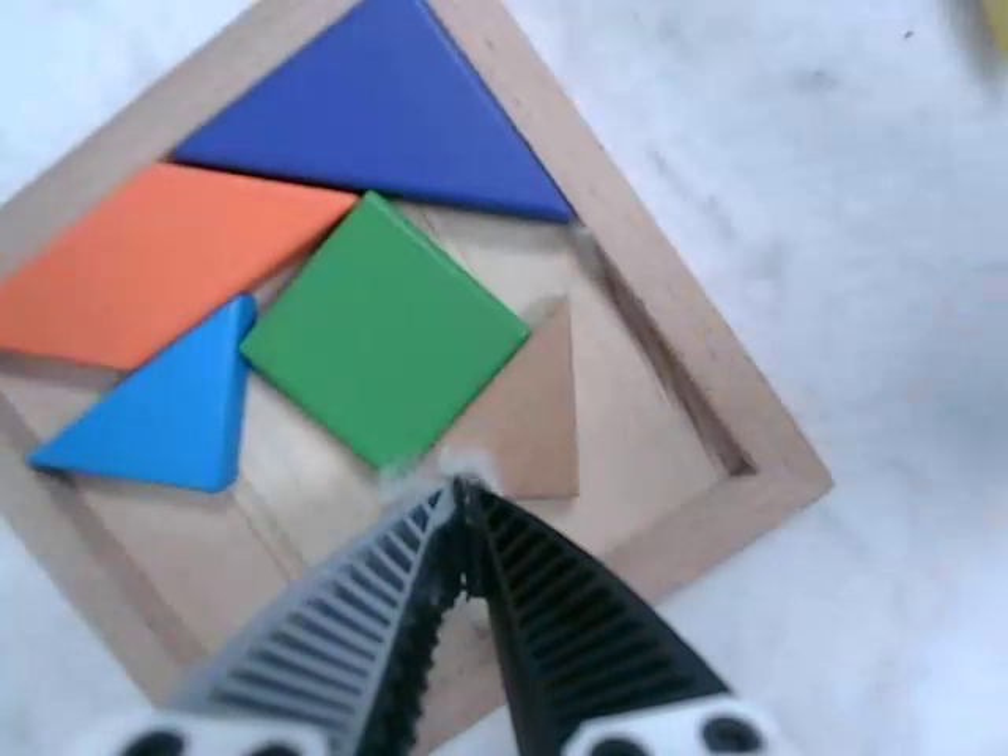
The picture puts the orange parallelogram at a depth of 11.7 centimeters.
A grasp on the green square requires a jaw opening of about 3.5 centimeters.
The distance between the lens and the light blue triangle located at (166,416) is 11.9 centimeters.
